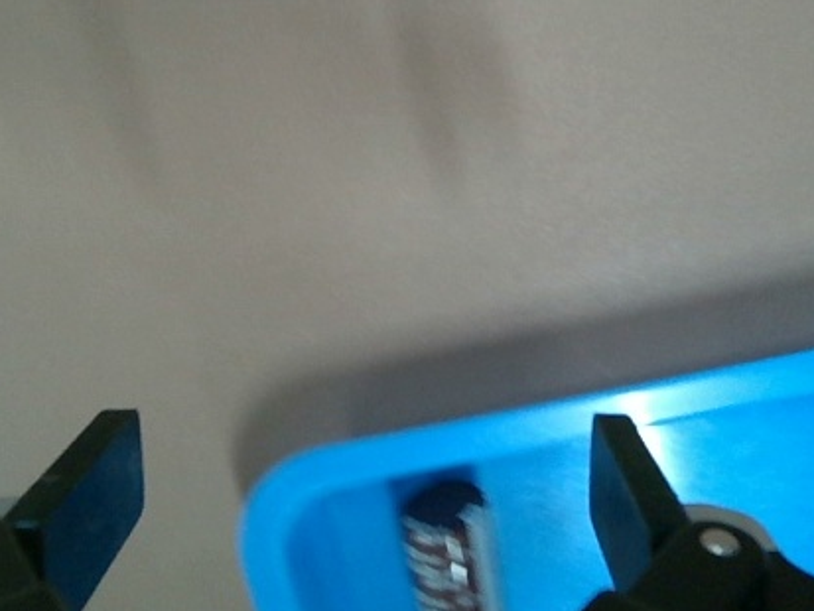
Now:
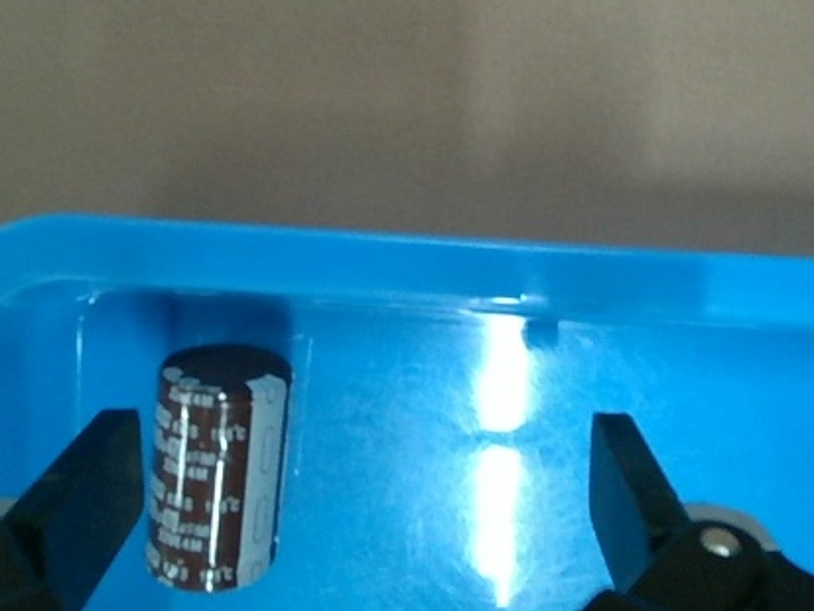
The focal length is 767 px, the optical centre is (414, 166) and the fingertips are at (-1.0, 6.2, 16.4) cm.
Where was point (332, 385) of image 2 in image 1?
[515, 500]
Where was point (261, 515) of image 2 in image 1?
[500, 600]
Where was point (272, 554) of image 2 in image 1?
out of view
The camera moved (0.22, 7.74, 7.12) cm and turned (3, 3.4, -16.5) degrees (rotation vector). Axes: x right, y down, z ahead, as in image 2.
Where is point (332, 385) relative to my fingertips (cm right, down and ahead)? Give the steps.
In image 1: (515, 500)
Lens distortion: small
With the camera's turn undone = (515, 500) rotated by (-3, -3.4, 16.5) degrees = (365, 556)
Parallax in y = 556 - 385 = 171 px
Pixels from centre = 556 - 166 = 390 px
Depth = (focal length * move down - pixels from centre * move ahead) / parallax = (767 * 7.74 - 390 * 7.12) / 171 = (5936.58 - 2776.8) / 171 = 3159.78 / 171 = 18.5 cm
Right of the camera = (x - centre x) * depth / focal length = (332 - 414) * 18.5 / 767 = -2.0 cm
Down from the camera = (y - centre y) * depth / focal length = (385 - 166) * 18.5 / 767 = 5.3 cm
From the fingertips = (right, down, depth) - fingertips = (-2.0, 5.3, 18.5) - (-1.0, 6.2, 16.4) = (-1.0, -0.9, 2.1) cm
Would the fingertips close on that exact spot? no
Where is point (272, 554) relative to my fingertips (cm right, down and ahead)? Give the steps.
In image 1: out of view, so can't triangulate
Estimated depth: about 17.4 cm
Right of the camera = (x - centre x) * depth / focal length = (272 - 414) * 17.4 / 767 = -3.2 cm
Down from the camera = (y - centre y) * depth / focal length = (554 - 166) * 17.4 / 767 = 8.8 cm
From the fingertips = (right, down, depth) - fingertips = (-3.2, 8.8, 17.4) - (-1.0, 6.2, 16.4) = (-2.2, 2.6, 1.0) cm
Would the fingertips close on that exact spot? no
